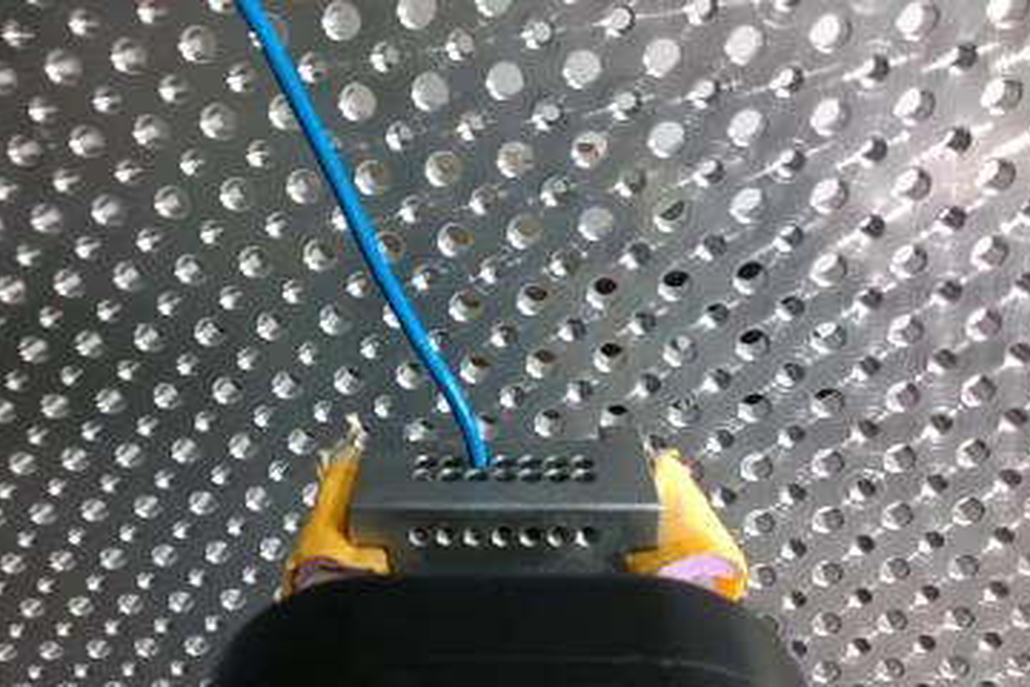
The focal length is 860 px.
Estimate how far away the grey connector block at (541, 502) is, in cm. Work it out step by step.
True span ~ 4.3 cm
Edges: (352, 507), (655, 500)
Apparent span = sqrt((655 - 352)**2 + (507 - 500)**2) = 303 px
Distance from the camera = focal length * true span / apparent span = 860 * 4.3 / 303 = 12.2 cm
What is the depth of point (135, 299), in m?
0.26
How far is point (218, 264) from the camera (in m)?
0.25
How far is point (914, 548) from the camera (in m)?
0.27
